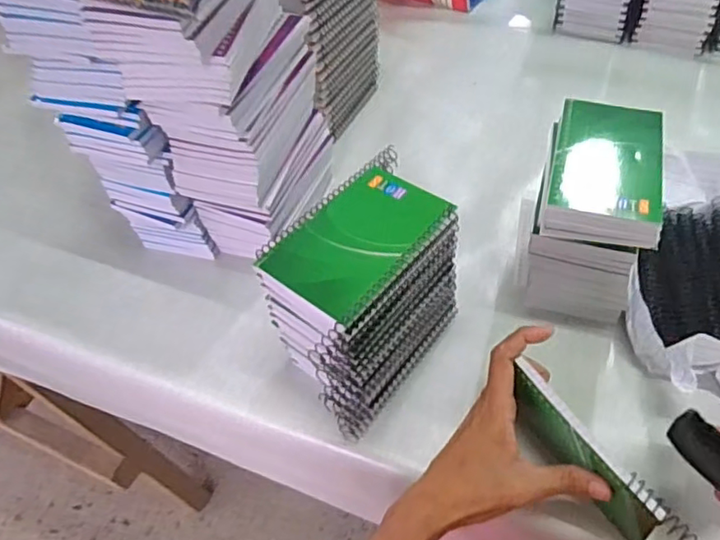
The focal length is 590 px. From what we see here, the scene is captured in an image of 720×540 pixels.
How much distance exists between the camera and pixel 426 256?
1.416ft

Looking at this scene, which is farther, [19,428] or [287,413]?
[19,428]

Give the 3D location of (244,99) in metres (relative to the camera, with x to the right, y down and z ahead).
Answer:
(-0.088, -0.131, 0.456)

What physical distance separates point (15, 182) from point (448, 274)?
0.52m

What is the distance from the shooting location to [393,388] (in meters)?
0.49

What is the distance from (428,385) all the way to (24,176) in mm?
529

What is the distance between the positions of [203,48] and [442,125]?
38.0 cm

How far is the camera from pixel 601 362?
498 millimetres

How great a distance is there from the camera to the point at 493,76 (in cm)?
75.7

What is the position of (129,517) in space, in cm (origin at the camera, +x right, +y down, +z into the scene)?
(-45.4, 49.0, 121.7)

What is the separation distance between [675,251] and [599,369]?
0.14 metres

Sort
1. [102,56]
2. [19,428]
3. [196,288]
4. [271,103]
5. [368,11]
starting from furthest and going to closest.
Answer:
[19,428], [368,11], [196,288], [271,103], [102,56]

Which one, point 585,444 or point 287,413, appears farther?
point 287,413

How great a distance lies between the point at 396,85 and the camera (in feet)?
2.48

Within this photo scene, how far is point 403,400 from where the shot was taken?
0.49m

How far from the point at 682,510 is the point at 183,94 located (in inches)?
18.56

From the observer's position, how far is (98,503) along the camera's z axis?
122.9 centimetres

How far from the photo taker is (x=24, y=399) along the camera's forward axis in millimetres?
1130

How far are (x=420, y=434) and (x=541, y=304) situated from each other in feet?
0.52

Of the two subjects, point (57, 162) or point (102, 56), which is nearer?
point (102, 56)

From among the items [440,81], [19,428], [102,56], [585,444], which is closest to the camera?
[585,444]

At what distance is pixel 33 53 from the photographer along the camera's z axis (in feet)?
1.45

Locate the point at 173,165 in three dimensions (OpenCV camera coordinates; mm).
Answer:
(-158, -89, 511)
